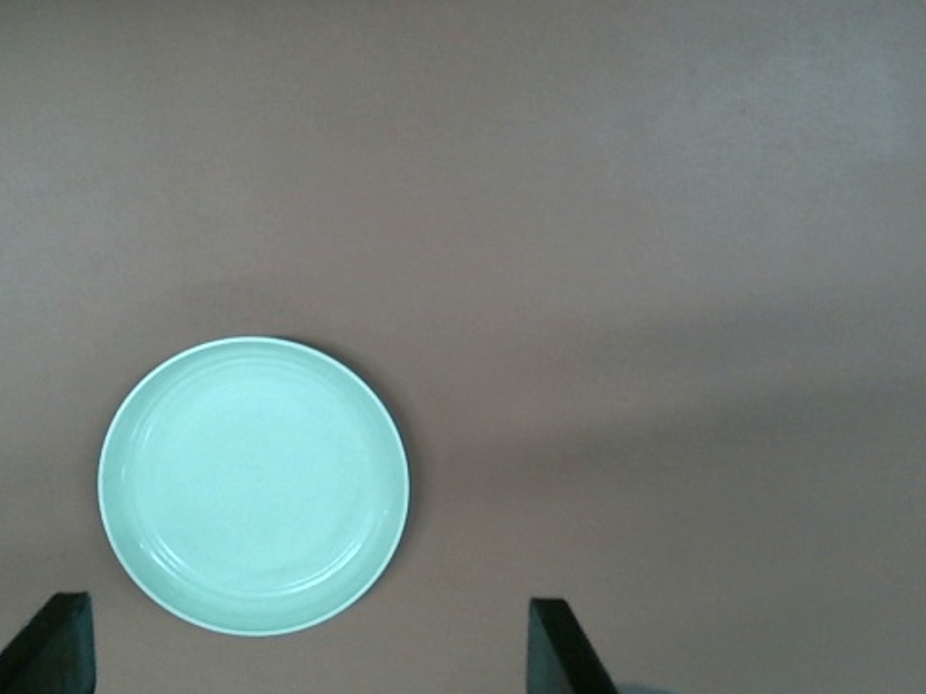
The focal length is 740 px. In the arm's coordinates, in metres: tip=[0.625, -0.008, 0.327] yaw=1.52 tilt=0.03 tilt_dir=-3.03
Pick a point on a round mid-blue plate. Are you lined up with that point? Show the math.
Round mid-blue plate: pixel (253, 471)
Spot straight below the gripper: (347, 393)
Error right in the image ≈ -0.063 m
Error up in the image ≈ -0.053 m
Image right, in the arm's axes = (cos(yaw), sin(yaw)) = (cos(1.52), sin(1.52)) = (0.051, 0.999)
Image up, in the arm's axes = (-sin(yaw), cos(yaw)) = (-0.999, 0.051)
Move = error right * image right + error up * image up = -0.063 * (0.051, 0.999) + (-0.053) * (-0.999, 0.051) = (0.050, -0.066) m
Goal = tip + move = (0.625, -0.008) + (0.050, -0.066) = (0.675, -0.074) m
Distance to move = sqrt(0.050^2 + (-0.066)^2) = 0.083 m
Lined up (within 0.02 m)? 0.083 >= 0.02, so no
